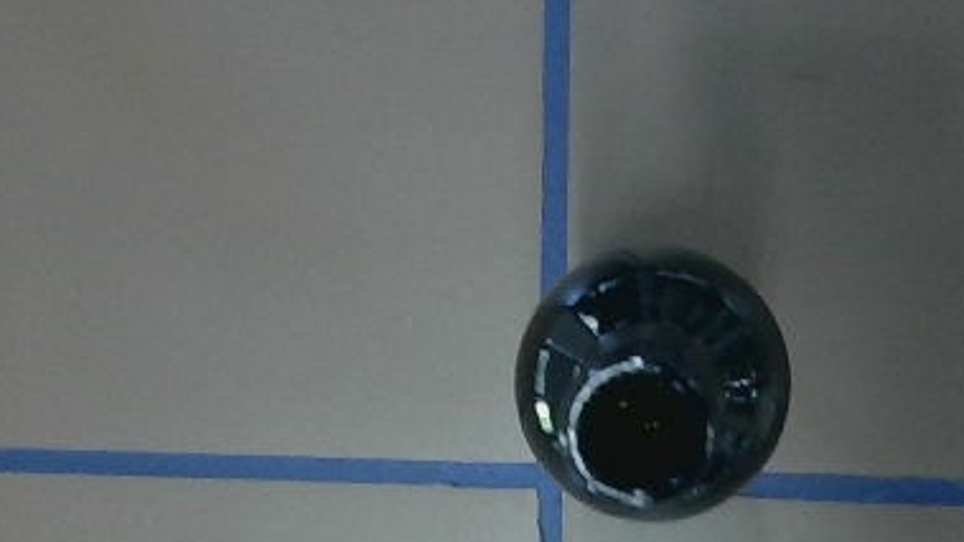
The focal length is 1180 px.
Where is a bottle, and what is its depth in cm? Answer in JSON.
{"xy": [652, 372], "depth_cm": 26.3}
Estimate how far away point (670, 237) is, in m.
0.446
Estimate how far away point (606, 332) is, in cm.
29.0
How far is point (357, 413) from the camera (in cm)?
45.6
